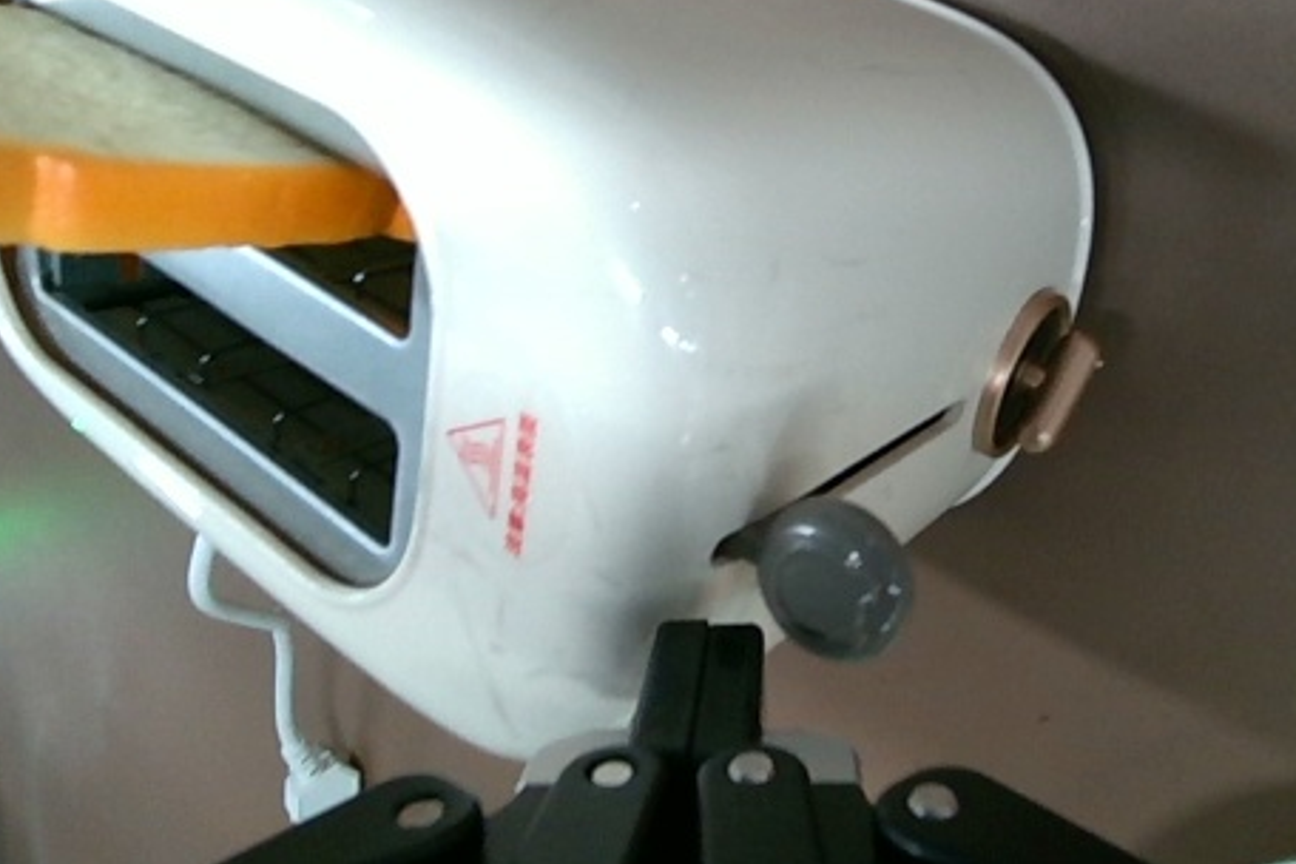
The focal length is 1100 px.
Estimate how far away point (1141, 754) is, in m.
0.30
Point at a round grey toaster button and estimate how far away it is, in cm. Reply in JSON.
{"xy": [834, 578], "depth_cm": 15.4}
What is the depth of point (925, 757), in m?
0.34
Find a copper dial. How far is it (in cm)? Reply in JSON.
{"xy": [1035, 373], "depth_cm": 24.3}
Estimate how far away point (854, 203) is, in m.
0.18
